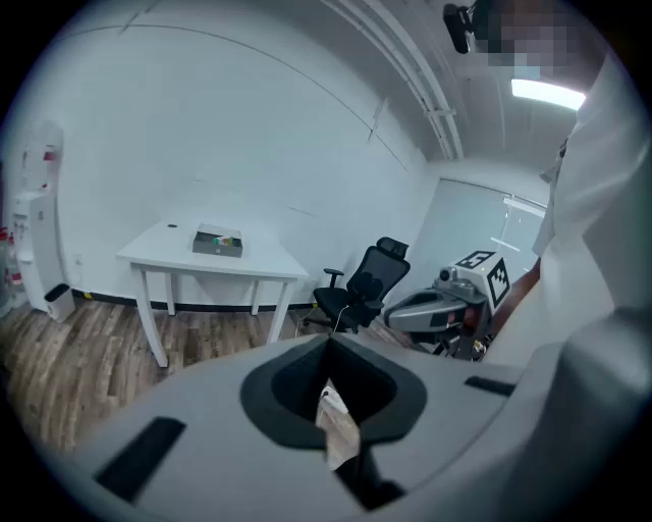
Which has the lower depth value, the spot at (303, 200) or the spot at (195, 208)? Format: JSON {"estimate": "spot at (195, 208)"}
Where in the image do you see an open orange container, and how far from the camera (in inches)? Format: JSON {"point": null, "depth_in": null}
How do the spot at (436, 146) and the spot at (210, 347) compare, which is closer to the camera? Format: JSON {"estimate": "spot at (210, 347)"}
